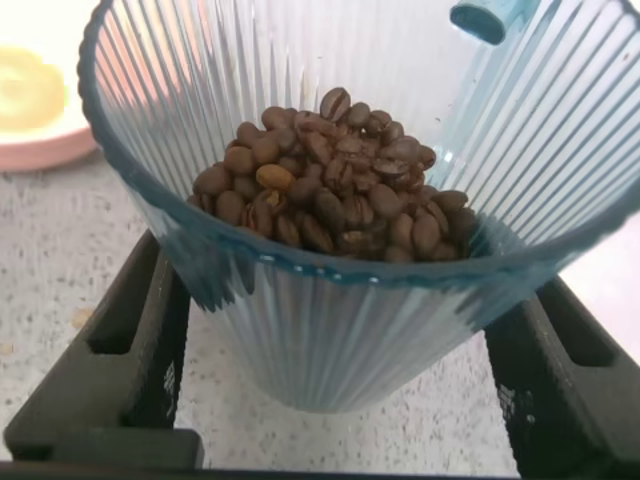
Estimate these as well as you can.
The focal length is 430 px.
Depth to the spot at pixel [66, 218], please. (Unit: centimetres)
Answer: ~21.9cm
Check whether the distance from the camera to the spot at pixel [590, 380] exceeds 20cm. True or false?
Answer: false
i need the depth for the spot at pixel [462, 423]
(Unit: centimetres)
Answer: ~29.6cm
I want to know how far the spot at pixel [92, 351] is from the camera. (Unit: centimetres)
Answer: ~7.6cm
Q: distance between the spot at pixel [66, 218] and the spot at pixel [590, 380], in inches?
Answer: ~9.2in
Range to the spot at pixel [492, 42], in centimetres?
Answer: ~11.4cm
